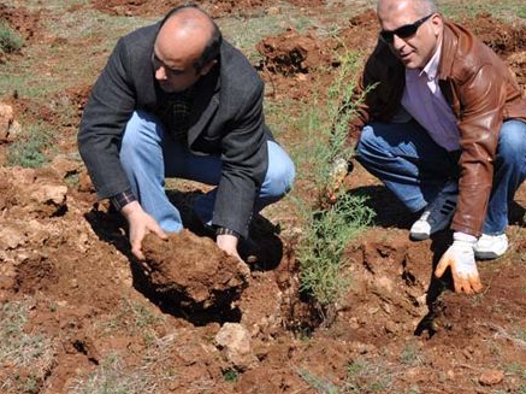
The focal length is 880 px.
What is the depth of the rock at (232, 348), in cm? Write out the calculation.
Edges: (237, 322), (237, 368)
True size ≈ 18.1 cm
Apparent size = 368 − 322 = 46 px
Depth = focal length × true size / apparent size = 880 × 18.1 / 46 = 346.3 cm
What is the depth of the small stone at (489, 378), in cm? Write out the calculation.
Edges: (479, 377), (504, 377)
True size ≈ 9.8 cm
Apparent size = 504 − 479 = 25 px
Depth = focal length × true size / apparent size = 880 × 9.8 / 25 = 345.0 cm
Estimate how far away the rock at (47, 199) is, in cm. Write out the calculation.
Edges: (27, 192), (68, 192)
True size ≈ 18.9 cm
Apparent size = 68 − 27 = 41 px
Depth = focal length × true size / apparent size = 880 × 18.9 / 41 = 405.7 cm
